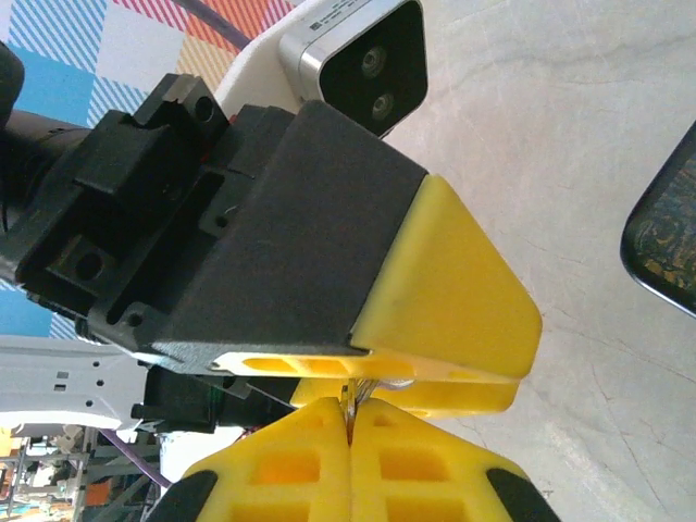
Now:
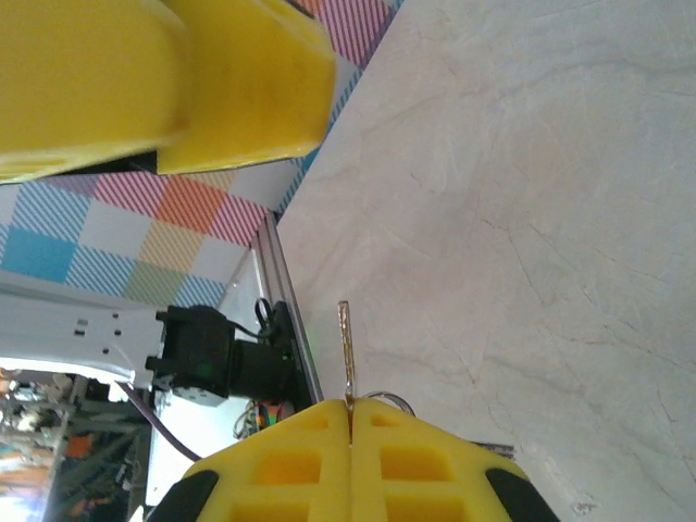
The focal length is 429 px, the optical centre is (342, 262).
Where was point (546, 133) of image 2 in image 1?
[473, 132]
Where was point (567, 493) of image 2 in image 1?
hidden
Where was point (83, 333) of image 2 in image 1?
[64, 386]
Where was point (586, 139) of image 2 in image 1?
[507, 134]
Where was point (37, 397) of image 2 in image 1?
[51, 450]
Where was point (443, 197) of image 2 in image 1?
hidden
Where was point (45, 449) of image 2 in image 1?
[63, 502]
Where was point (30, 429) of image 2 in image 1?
[48, 483]
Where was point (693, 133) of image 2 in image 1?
[595, 119]
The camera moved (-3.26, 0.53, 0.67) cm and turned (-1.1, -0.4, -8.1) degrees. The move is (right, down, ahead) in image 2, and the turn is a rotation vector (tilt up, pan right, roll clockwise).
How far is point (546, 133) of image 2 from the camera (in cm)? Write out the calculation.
In image 1: (473, 132)
Lens distortion: small
Without the rotation = (473, 132) rotated by (1.1, 0.4, 8.1) degrees = (495, 143)
Disparity in x = 495 − 546 = -51 px
Pixels from centre = 495 − 342 = 153 px
Depth = (focal length × move right − pixels from centre × move ahead) / disparity = (429 × (-3.26) − 153 × 0.67) / (-51) = (-1398.54 − 102.51) / (-51) = -1501.05 / (-51) = 29.4 cm
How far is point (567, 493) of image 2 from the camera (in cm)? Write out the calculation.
In image 1: hidden, so can't triangulate
Estimated depth ≈ 21.1 cm
